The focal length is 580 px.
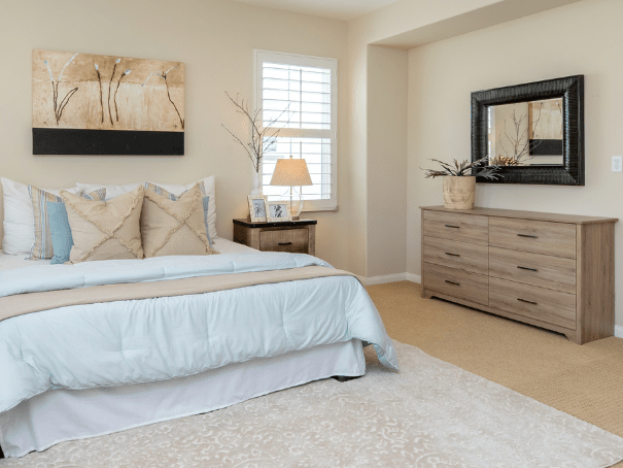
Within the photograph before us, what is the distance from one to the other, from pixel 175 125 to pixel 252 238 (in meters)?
1.12

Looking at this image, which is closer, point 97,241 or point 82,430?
point 82,430

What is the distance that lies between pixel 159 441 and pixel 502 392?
1.68 metres

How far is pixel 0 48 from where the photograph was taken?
4.00 meters

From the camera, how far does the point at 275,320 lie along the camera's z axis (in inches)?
110

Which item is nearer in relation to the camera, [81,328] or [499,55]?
[81,328]

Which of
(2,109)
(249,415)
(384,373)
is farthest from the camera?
(2,109)

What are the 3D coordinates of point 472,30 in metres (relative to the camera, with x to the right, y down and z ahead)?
(1.34, -1.72, 4.96)

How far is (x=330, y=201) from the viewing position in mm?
5583

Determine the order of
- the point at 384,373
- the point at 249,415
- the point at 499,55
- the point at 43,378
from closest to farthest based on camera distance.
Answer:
the point at 43,378
the point at 249,415
the point at 384,373
the point at 499,55

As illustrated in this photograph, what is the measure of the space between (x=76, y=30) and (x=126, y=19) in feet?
1.31

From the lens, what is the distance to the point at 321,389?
2.94m

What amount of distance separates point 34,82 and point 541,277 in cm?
385

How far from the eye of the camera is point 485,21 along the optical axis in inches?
183

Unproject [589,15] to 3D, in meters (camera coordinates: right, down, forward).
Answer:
(1.92, -1.51, 4.12)

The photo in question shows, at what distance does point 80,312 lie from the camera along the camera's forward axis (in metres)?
2.36

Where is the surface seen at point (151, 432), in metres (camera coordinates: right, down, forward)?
(-0.69, 0.84, 2.45)

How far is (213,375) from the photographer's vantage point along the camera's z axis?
2.69 metres

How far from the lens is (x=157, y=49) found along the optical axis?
4609 mm

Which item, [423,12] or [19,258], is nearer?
[19,258]

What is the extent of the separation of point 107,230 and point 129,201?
0.85 feet

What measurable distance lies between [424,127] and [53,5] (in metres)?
3.38

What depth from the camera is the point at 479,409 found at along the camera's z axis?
8.97 feet
